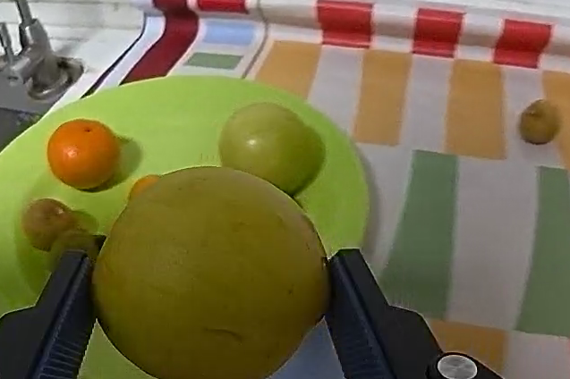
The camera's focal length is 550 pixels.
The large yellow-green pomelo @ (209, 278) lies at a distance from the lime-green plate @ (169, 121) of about 25.4 centimeters.
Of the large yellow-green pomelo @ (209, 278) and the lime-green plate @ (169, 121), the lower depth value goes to the large yellow-green pomelo.
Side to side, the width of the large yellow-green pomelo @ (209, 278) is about 4.5 centimeters.
